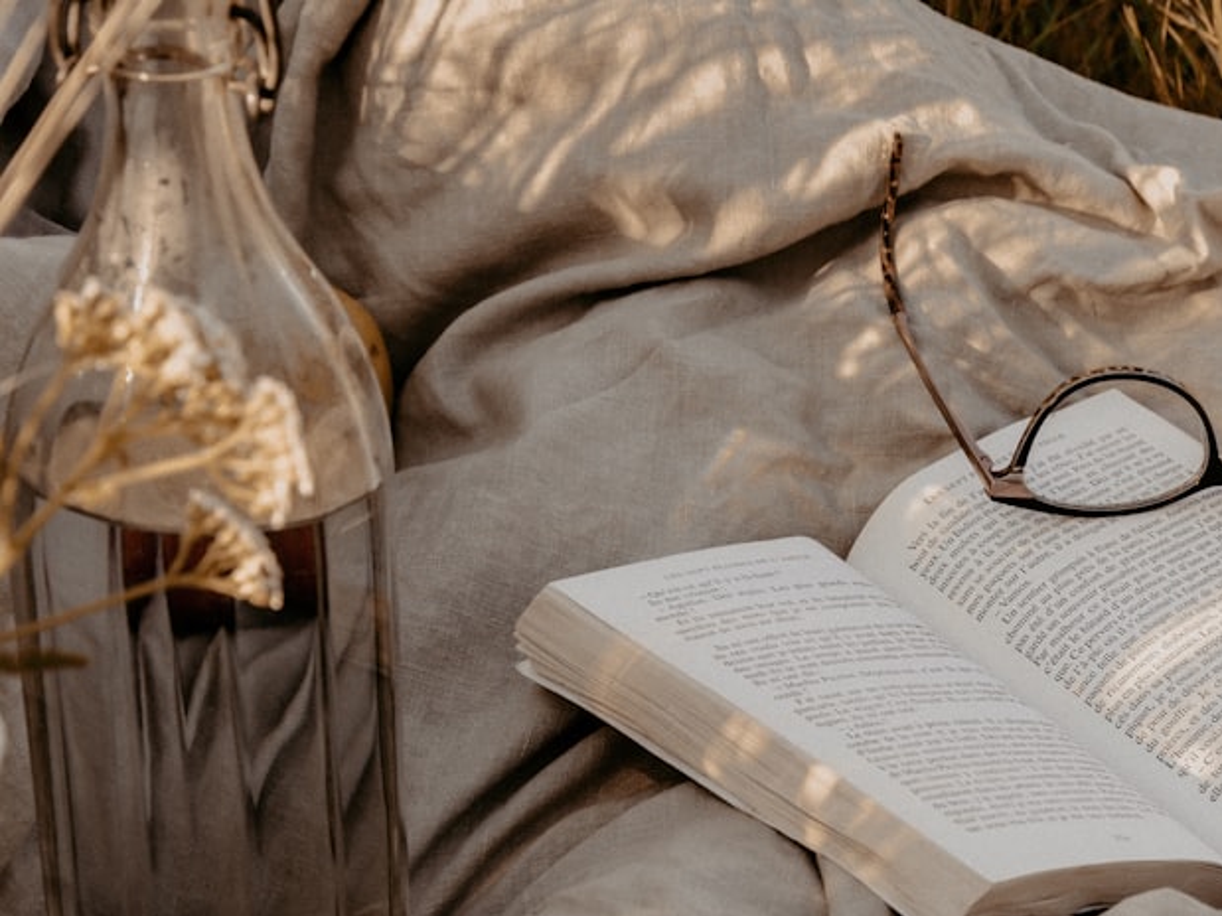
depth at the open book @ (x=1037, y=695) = 88 centimetres
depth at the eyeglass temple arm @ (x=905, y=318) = 97 centimetres
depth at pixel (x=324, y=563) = 75 centimetres
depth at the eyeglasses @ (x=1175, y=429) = 99 centimetres
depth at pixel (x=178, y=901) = 76 centimetres
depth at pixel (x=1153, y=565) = 93 centimetres
